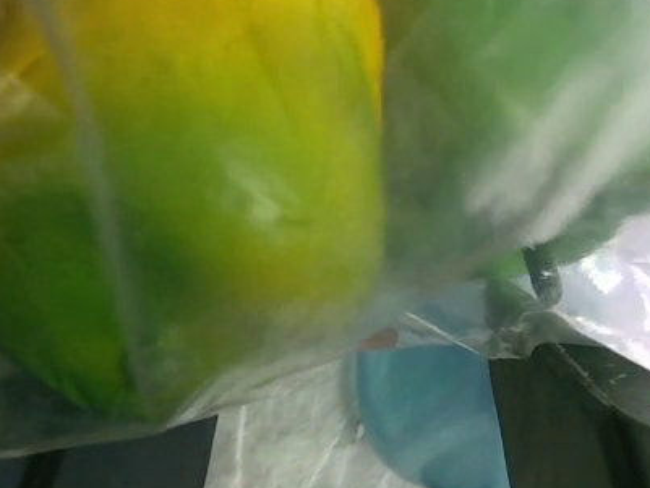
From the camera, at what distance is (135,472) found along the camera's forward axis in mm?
97

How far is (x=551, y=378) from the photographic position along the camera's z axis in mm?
91

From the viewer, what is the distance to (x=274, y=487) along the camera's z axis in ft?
0.76

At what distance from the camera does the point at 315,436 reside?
0.833 feet

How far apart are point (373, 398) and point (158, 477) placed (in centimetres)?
17.5

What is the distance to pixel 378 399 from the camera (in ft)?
0.89

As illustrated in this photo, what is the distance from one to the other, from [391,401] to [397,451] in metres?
0.02

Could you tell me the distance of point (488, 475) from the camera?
0.725 ft

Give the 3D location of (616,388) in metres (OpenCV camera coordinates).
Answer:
(0.038, 0.019, 0.081)

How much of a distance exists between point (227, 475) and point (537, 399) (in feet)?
0.44

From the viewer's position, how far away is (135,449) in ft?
0.32

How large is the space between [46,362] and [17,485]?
0.01 m

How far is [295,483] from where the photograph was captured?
0.804ft

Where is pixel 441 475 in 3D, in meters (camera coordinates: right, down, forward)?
(0.045, 0.088, 0.242)

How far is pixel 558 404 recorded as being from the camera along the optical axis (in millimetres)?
88

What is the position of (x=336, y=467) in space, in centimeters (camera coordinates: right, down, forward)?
(0.5, 9.4, 27.3)
